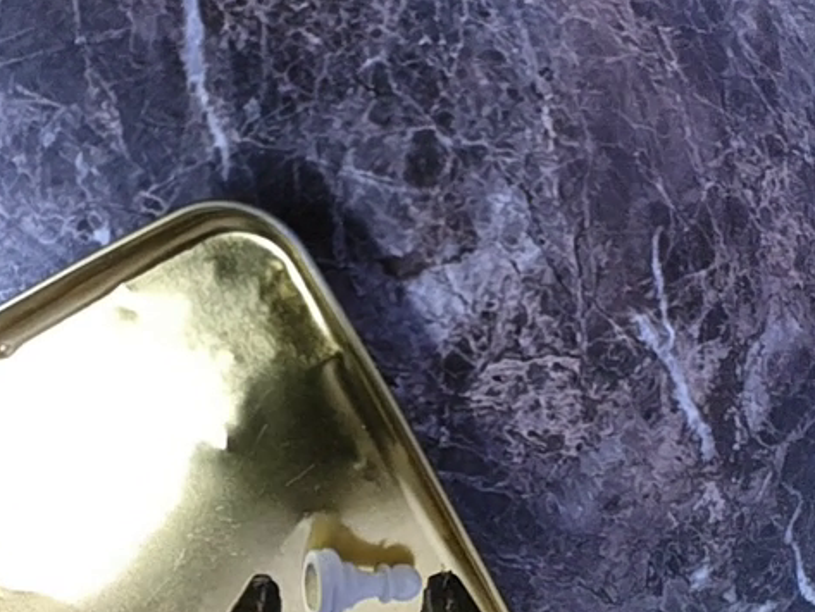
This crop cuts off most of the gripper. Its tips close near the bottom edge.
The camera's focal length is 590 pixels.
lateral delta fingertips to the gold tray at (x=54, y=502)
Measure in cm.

left by 6.3 centimeters

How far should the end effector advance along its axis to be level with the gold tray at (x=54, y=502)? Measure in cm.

roughly 1.8 centimeters

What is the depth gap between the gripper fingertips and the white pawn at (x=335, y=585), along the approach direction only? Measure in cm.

roughly 1.1 centimeters

